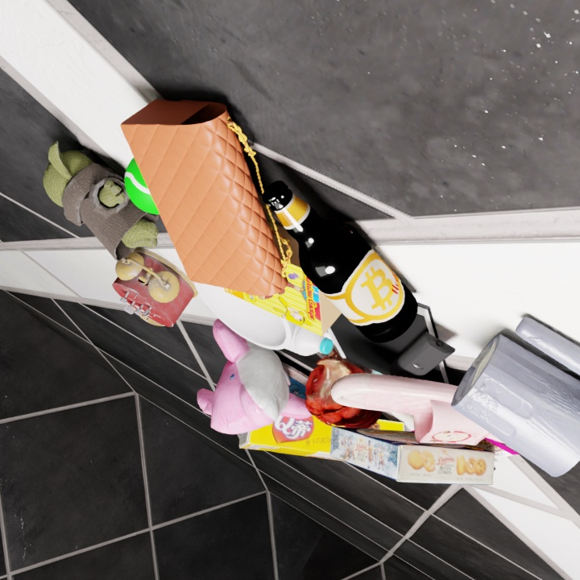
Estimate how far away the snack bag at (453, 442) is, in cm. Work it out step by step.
Endpoints: (431, 442), (518, 454)
Real span ≈ 11.5 cm
Span in the image = √((518 − 431)² + (454 − 442)²) = 88 px
Focal length ≈ 740 px
Depth = focal length × real span / span in the image = 740 × 11.5 / 88 = 96.7 cm
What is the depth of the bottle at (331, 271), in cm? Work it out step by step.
Endpoints: (266, 184), (405, 331)
Real span ≈ 17.7 cm
Span in the image = √((405 − 266)² + (331 − 184)²) = 202 px
Depth = focal length × real span / span in the image = 740 × 17.7 / 202 = 64.8 cm
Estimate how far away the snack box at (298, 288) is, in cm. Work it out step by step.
Endpoints: (224, 290), (340, 314)
Real span ≈ 12.0 cm
Span in the image = √((340 − 224)² + (314 − 290)²) = 118 px
Depth = focal length × real span / span in the image = 740 × 12.0 / 118 = 75.3 cm
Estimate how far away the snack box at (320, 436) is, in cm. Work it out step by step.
Endpoints: (238, 439), (403, 426)
Real span ≈ 24.9 cm
Span in the image = √((403 − 238)² + (439 − 426)²) = 166 px
Depth = focal length × real span / span in the image = 740 × 24.9 / 166 = 111.0 cm
